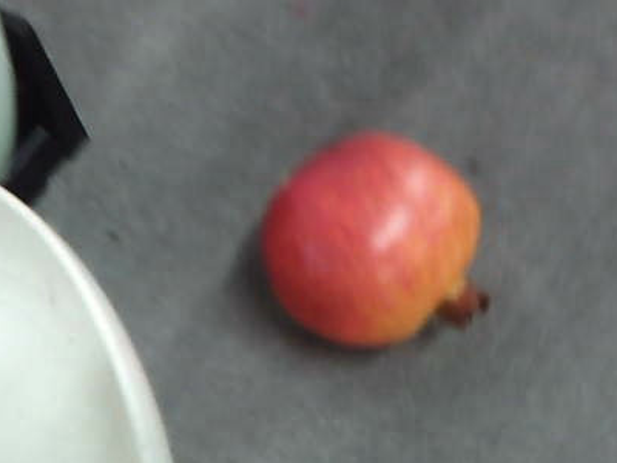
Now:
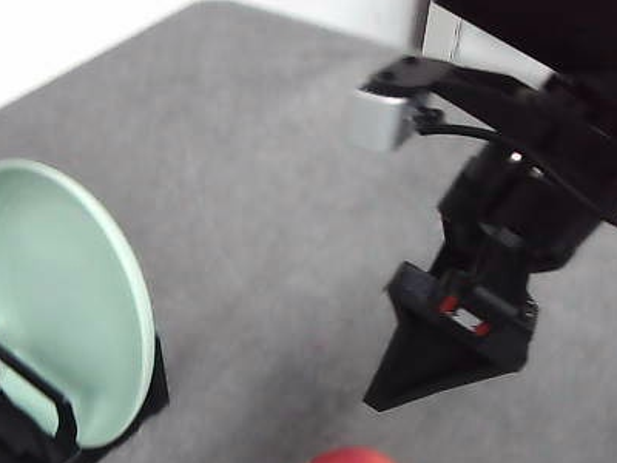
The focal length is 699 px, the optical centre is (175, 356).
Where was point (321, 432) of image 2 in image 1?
[312, 136]
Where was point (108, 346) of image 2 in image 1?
out of view
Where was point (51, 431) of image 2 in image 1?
out of view
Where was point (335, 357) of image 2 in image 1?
[324, 17]
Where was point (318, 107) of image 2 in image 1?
out of view
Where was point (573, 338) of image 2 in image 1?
out of view
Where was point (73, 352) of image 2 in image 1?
out of view
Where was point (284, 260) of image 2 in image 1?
out of view
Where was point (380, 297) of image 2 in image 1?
out of view
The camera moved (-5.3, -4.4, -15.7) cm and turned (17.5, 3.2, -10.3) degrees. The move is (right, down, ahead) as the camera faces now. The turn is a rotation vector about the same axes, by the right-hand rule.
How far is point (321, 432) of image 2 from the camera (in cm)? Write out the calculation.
In image 1: (312, 136)
Lens distortion: small
With the camera's turn undone = (312, 136) rotated by (-17.5, -3.2, 10.3) degrees = (283, 379)
Disparity in y = 379 − 432 = -53 px
Pixels from centre = 379 − 356 = 23 px
Depth = (focal length × move down − pixels from centre × move ahead) ÷ disparity = (699 × (-4.4) − 23 × (-15.7)) ÷ (-53) = (-3075.6 − (-361.1)) ÷ (-53) = -2714.5 ÷ (-53) = 51.2 cm
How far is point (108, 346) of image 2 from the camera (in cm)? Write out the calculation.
In image 1: out of view, so can't triangulate
Depth ≈ 47.8 cm
